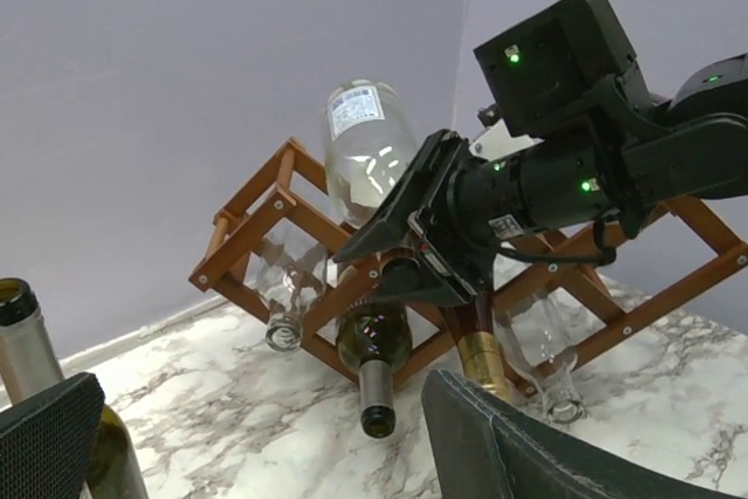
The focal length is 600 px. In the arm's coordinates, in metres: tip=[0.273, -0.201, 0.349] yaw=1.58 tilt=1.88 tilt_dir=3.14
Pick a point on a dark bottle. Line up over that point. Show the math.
Dark bottle: pixel (4, 303)
Spot straight below the gripper: below the image
Offset right in the image ≈ -0.123 m
Offset up in the image ≈ 0.112 m
Image right, in the arm's axes = (cos(yaw), sin(yaw)) = (cos(1.58), sin(1.58)) = (-0.009, 1.000)
Image up, in the arm's axes = (-sin(yaw), cos(yaw)) = (-1.000, -0.009)
Move = offset right × image right + offset up × image up = -0.123 × (-0.009, 1.000) + 0.112 × (-1.000, -0.009) = (-0.111, -0.124) m
Target = tip + move = (0.273, -0.201) + (-0.111, -0.124) = (0.162, -0.325) m
Distance to move = √((-0.111)² + (-0.124)²) = 0.166 m
Lined up before moving (within 0.02 m)? 0.166 ≥ 0.02, so no
